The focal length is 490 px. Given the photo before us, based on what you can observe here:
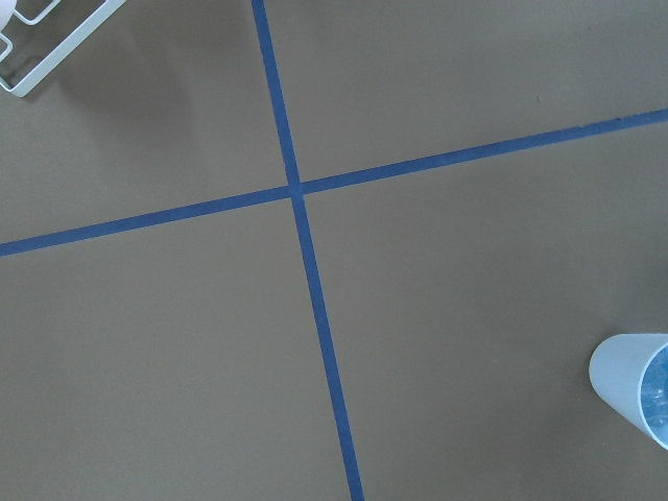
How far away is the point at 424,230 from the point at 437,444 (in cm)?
17.0

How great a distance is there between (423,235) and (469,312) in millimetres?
71

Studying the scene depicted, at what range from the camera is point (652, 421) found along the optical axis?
34.0 centimetres

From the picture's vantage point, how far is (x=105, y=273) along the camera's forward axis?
1.278ft

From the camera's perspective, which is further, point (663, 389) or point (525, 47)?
point (525, 47)

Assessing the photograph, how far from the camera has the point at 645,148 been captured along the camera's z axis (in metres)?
0.39

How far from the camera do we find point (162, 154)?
0.39 meters

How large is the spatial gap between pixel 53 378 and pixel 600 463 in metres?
0.44

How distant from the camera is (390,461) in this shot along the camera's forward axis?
38.3cm

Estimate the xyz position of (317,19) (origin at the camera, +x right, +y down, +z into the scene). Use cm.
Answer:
(-1.4, -18.9, 39.2)

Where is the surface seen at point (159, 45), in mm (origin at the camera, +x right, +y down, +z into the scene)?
(-142, -169, 393)

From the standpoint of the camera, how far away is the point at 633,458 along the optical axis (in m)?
0.38

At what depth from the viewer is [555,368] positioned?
383 mm

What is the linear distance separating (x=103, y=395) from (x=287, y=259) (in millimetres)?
182

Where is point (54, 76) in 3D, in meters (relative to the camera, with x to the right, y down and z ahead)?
(-0.228, -0.144, 0.394)

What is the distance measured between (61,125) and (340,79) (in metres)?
0.23

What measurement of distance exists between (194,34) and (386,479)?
0.39m

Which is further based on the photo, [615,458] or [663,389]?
[615,458]

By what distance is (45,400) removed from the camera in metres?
0.39

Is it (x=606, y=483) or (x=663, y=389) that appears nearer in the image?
(x=663, y=389)

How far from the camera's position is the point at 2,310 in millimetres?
390
